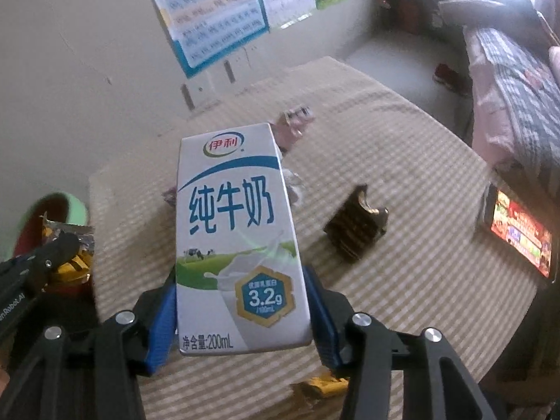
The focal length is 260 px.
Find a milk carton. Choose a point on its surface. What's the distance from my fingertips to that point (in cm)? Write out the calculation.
Where the fingertips would meet: at (244, 277), depth ≈ 12.9 cm
Milk carton: at (238, 238), depth ≈ 10.4 cm
Forward = object depth − fingertip depth = 10.4 − 12.9 = -2.5 cm
Right of the fingertips ≈ -0.3 cm
Down from the fingertips ≈ -2.4 cm
Total distance = √(forward² + right² + down²) = √((-2.5)² + (-0.3)² + (-2.4)²) = 3.5 cm
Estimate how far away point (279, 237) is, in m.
0.102
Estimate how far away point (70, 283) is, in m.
0.156
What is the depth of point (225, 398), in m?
0.182
